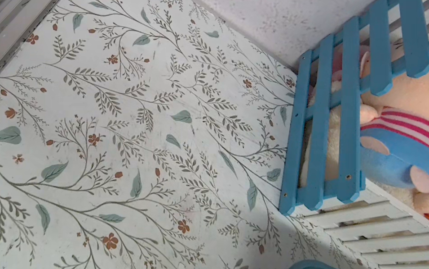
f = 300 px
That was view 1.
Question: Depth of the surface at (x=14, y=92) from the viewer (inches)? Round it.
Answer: 11

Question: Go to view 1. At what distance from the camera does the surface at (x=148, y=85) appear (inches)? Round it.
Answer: 15

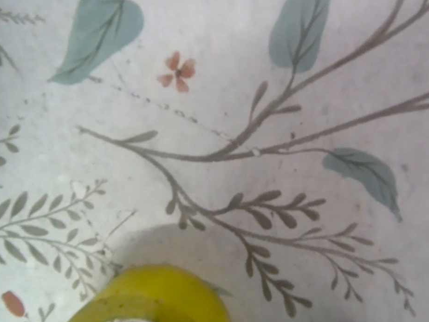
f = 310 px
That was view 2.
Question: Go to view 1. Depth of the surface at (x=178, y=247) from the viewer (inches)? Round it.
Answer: 13

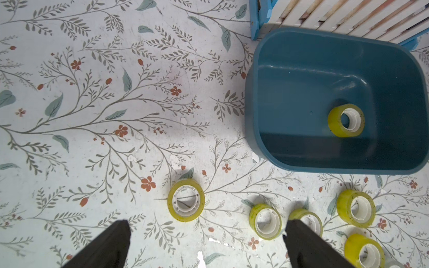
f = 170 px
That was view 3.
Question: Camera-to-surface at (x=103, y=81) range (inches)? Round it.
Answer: 9

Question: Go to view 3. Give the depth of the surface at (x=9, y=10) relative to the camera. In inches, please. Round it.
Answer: 9

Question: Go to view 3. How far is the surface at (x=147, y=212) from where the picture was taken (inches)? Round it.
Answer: 9

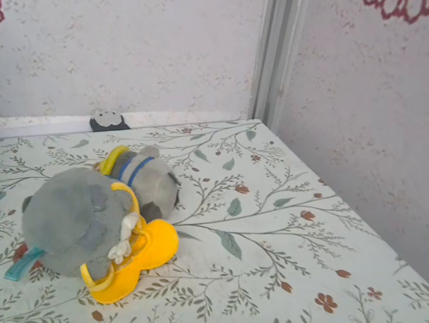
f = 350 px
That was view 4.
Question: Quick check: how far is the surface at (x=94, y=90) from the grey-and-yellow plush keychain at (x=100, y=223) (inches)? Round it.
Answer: 13

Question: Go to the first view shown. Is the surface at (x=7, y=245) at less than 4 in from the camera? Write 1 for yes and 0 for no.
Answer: 0

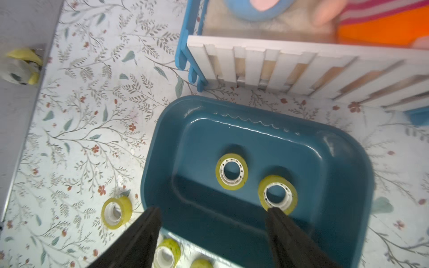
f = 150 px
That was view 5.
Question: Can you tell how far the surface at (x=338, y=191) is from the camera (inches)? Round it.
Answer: 7

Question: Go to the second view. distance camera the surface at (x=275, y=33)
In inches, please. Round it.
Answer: 3

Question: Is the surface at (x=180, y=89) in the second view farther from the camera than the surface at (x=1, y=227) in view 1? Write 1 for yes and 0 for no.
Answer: 0

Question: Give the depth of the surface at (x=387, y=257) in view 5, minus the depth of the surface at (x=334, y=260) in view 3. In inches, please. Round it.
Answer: 5

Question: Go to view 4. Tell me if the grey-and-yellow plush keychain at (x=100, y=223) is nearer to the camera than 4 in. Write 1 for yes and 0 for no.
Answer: 0

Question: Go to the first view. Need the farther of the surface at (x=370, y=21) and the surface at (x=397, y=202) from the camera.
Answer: surface at (x=370, y=21)

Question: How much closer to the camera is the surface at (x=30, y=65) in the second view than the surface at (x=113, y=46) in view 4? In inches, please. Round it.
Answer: 15

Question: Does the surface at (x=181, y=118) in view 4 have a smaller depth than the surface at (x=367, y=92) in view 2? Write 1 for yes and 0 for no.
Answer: 0

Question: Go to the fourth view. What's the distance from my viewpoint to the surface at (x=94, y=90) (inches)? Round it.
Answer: 20

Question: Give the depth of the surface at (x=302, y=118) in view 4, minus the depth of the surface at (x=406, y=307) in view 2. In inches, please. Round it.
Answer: 18

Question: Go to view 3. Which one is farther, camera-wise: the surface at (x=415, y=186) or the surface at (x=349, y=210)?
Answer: surface at (x=415, y=186)

